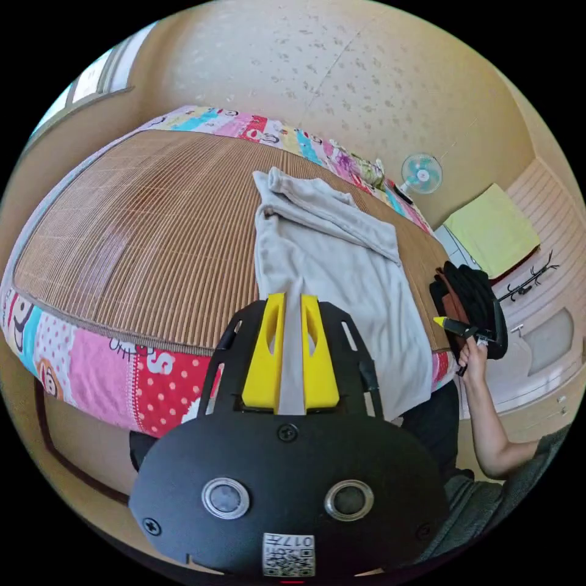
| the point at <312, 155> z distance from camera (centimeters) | 72.9 |
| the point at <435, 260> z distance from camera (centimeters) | 76.2 |
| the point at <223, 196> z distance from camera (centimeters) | 33.2 |
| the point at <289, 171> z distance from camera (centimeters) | 50.8 |
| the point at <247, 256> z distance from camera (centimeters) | 29.0 |
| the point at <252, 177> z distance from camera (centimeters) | 40.8 |
